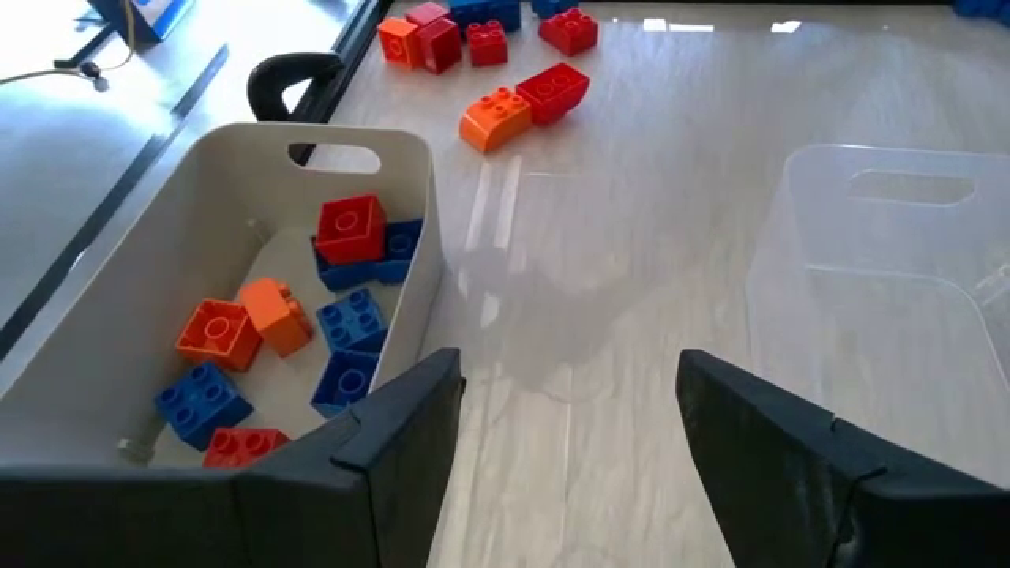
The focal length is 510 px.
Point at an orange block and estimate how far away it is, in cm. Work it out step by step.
Location: (275, 310)
Edges: (256, 281), (296, 348)
Span in pixels = √((296 − 256)² + (348 − 281)²) = 78 px
True span ≈ 4.3 cm
Distance from the camera = focal length × true span ÷ span in pixels = 510 × 4.3 ÷ 78 = 28.1 cm
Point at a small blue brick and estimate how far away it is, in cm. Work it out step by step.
Location: (201, 404)
Edges: (181, 379), (220, 427)
Span in pixels = √((220 − 181)² + (427 − 379)²) = 62 px
True span ≈ 3.3 cm
Distance from the camera = focal length × true span ÷ span in pixels = 510 × 3.3 ÷ 62 = 27.1 cm
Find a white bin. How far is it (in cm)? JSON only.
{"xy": [223, 229], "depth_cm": 30.2}
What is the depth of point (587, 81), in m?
0.384
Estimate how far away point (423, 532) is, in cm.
8.1
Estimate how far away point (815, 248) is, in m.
0.296
